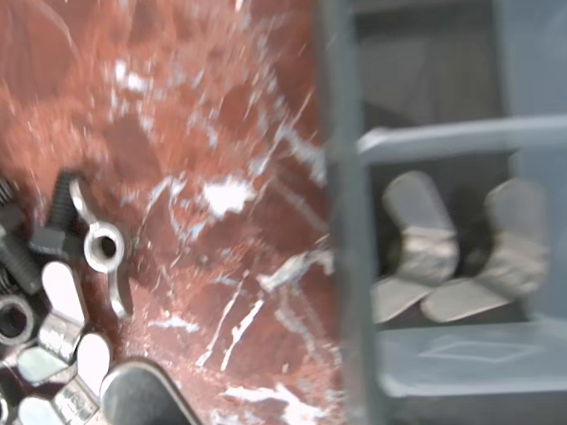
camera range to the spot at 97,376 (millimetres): 156
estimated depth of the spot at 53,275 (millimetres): 152
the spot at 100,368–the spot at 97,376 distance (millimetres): 4
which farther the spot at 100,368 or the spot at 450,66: spot at 450,66
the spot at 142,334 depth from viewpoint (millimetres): 172
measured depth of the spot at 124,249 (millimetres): 156
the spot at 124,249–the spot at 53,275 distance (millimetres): 32
